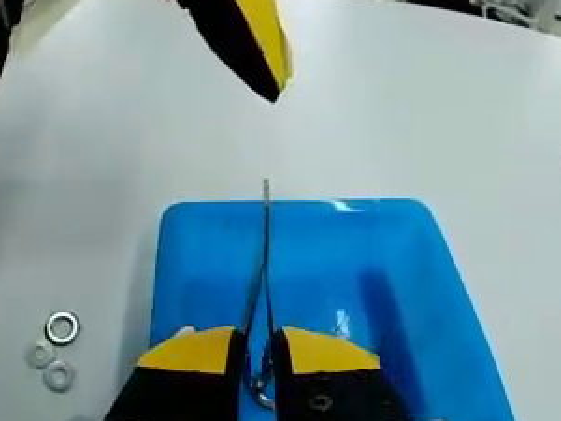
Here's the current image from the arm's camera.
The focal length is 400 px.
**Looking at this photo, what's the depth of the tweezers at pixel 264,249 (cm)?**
18.3

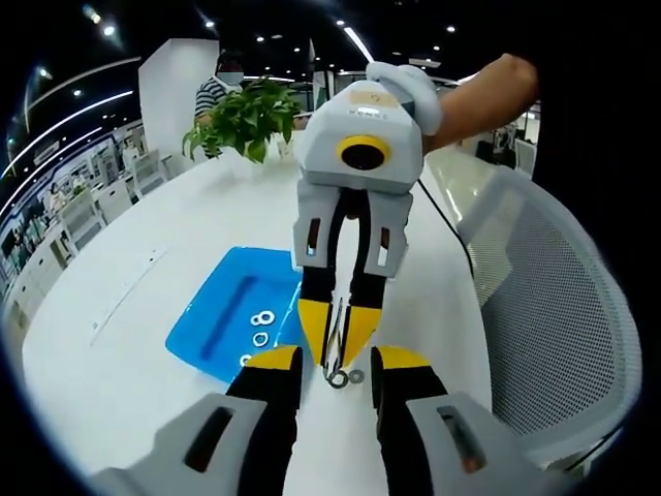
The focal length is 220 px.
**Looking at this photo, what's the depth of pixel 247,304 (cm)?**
26.0

